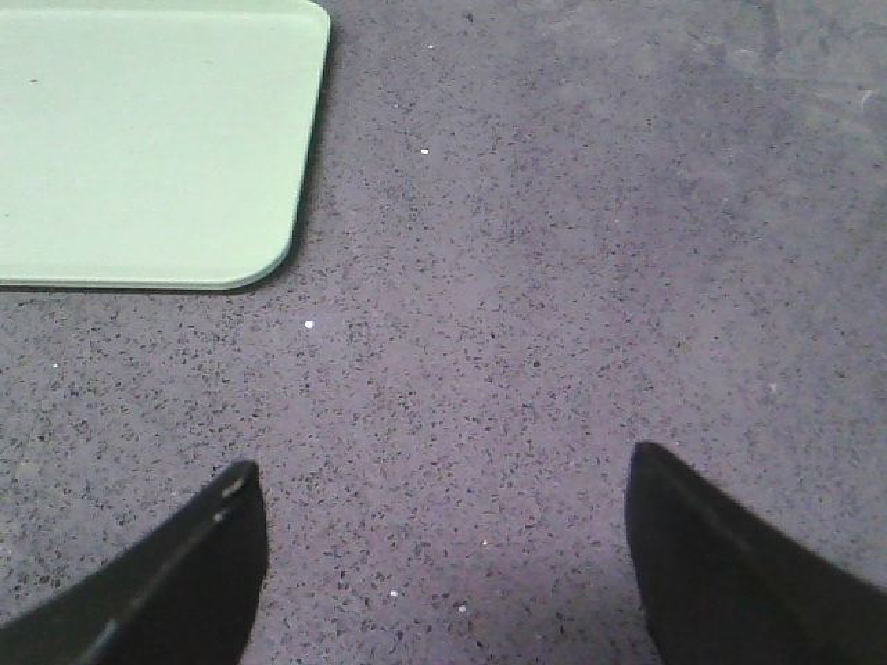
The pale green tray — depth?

Roughly 42.6 centimetres.

